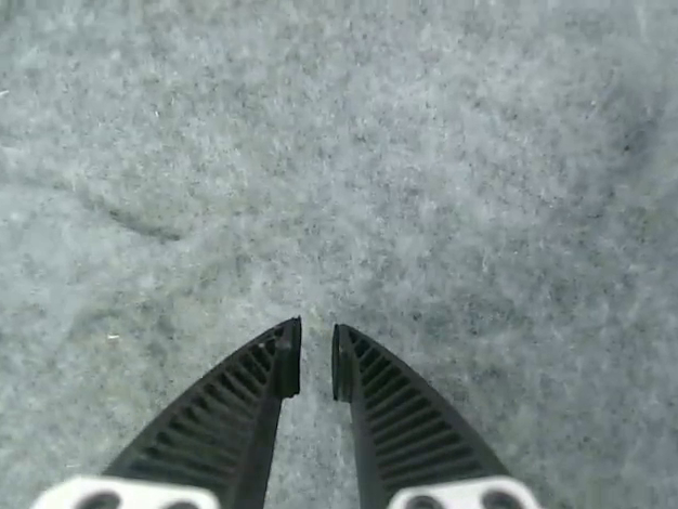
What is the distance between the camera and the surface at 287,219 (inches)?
6.5in
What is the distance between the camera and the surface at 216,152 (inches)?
6.6in
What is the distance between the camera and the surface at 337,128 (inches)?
6.6in
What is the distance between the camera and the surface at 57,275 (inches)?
6.4in
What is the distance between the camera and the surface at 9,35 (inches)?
6.9in
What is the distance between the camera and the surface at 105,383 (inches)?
6.3in
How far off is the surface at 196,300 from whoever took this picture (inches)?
6.4in
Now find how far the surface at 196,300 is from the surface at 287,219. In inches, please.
1.6in
